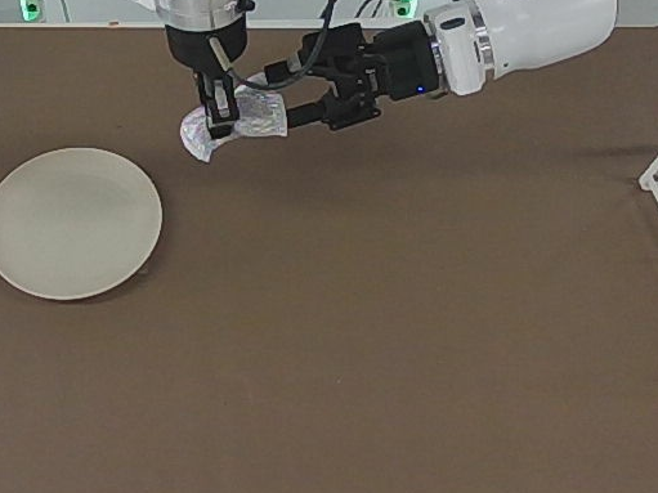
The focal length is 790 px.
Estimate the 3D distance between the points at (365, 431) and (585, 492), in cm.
23.7
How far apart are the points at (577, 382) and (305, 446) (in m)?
0.33
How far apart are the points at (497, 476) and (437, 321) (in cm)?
18.7
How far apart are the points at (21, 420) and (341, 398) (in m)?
0.36
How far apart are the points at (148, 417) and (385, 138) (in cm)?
51.5
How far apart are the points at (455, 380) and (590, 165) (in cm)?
39.4
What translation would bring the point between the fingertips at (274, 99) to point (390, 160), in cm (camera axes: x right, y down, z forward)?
18.0, 5.8, 26.6
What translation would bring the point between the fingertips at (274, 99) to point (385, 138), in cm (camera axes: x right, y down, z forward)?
17.8, 2.6, 29.0
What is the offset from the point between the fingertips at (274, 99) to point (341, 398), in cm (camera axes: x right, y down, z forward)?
8.1, 33.5, 6.4
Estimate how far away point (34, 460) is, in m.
0.86
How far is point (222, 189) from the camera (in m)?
1.07
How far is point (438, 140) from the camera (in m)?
1.12
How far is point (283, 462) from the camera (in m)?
0.86
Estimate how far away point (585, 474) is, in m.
0.86
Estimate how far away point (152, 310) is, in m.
0.96
